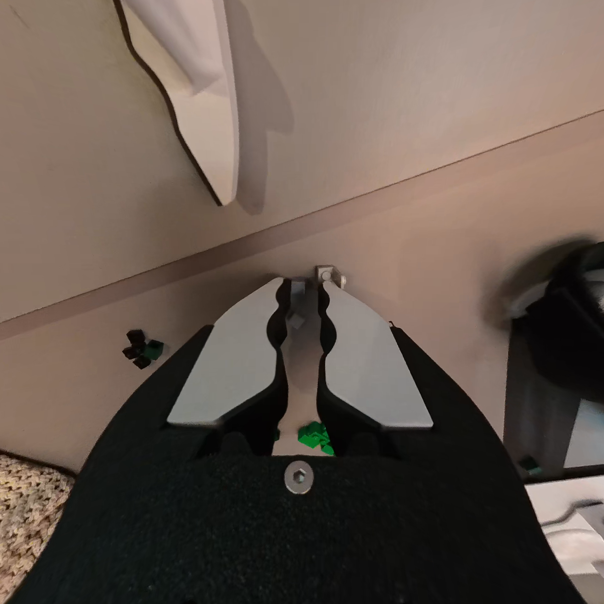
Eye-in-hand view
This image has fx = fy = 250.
The picture puts the spot at pixel (209, 298) at a depth of 154 millimeters.
The picture puts the spot at pixel (130, 215) at a depth of 102 millimeters.
The picture puts the spot at pixel (27, 63) at a depth of 81 millimeters.
The picture puts the spot at pixel (210, 380) at a depth of 73 millimeters.
